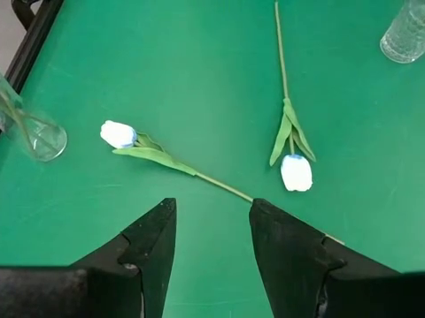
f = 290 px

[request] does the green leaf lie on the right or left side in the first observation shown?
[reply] Right.
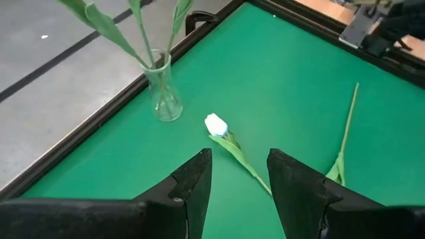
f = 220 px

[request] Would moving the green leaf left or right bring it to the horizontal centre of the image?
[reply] Right.
